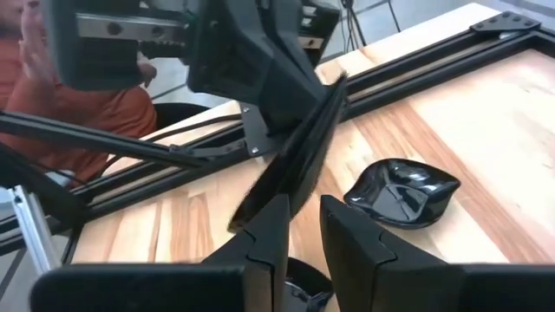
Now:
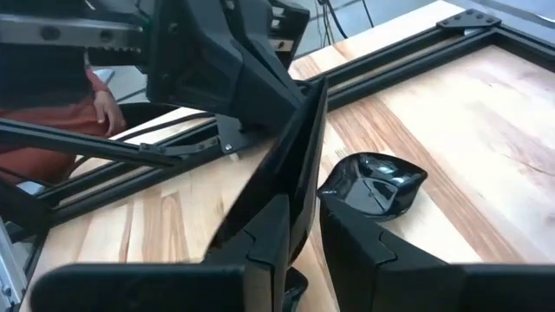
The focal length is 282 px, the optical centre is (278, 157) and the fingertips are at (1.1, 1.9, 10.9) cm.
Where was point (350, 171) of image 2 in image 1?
[379, 177]
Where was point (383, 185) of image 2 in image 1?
[413, 192]
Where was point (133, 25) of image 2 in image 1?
[180, 22]
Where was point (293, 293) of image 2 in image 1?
[320, 297]
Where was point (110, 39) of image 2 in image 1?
[160, 34]
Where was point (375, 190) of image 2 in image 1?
[403, 197]
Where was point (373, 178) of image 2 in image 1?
[402, 185]
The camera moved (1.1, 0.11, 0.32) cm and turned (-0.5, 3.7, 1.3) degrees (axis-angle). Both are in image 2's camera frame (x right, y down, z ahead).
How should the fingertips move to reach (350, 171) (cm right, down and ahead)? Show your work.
Same point in image 1: (379, 177)
Lens distortion: small
With the camera's turn undone = (379, 177) rotated by (0.5, -3.7, -1.3) degrees = (359, 172)
Parallax in x = 359 − 350 = 9 px, too small to triangulate
Depth ≈ 31.5 cm
Right of the camera = (x − centre x) × depth / focal length = (350 − 278) × 31.5 / 282 = 8.0 cm
Down from the camera = (y − centre y) × depth / focal length = (171 − 157) × 31.5 / 282 = 1.6 cm
From the fingertips = (right, down, depth) − fingertips = (8.0, 1.6, 31.5) − (1.1, 1.9, 10.9) = (6.9, -0.3, 20.6) cm
Between the fingers? no
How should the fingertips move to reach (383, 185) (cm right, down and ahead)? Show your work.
Same point in image 1: (413, 192)
Lens distortion: small
With the camera's turn undone = (413, 192) rotated by (0.5, -3.7, -1.3) degrees = (392, 186)
Parallax in x = 392 − 383 = 9 px, too small to triangulate
Depth ≈ 29.4 cm
Right of the camera = (x − centre x) × depth / focal length = (383 − 278) × 29.4 / 282 = 10.9 cm
Down from the camera = (y − centre y) × depth / focal length = (185 − 157) × 29.4 / 282 = 2.9 cm
From the fingertips = (right, down, depth) − fingertips = (10.9, 2.9, 29.4) − (1.1, 1.9, 10.9) = (9.8, 1.0, 18.5) cm
Between the fingers? no
